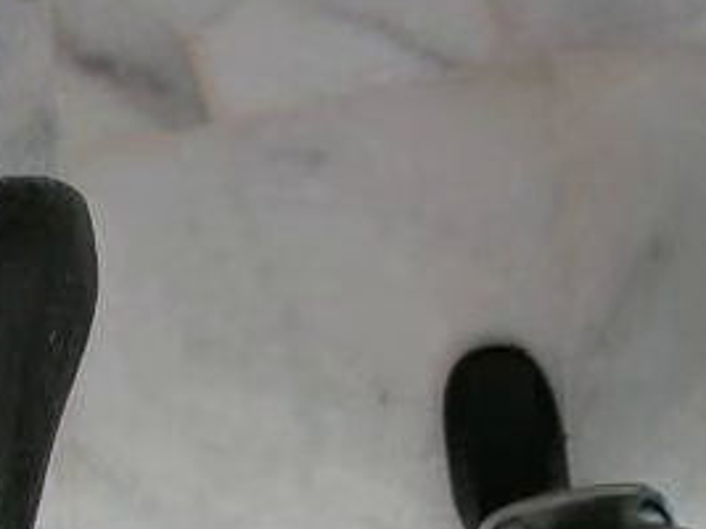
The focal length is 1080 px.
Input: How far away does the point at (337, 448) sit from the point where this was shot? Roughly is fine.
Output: 687 mm.
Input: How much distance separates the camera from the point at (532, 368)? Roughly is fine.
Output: 673 mm.
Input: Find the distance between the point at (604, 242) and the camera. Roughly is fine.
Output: 669 mm.
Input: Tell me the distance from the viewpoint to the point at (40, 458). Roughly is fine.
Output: 94 mm.
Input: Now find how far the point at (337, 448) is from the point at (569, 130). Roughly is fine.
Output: 247 mm.
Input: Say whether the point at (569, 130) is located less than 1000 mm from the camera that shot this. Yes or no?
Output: Yes.
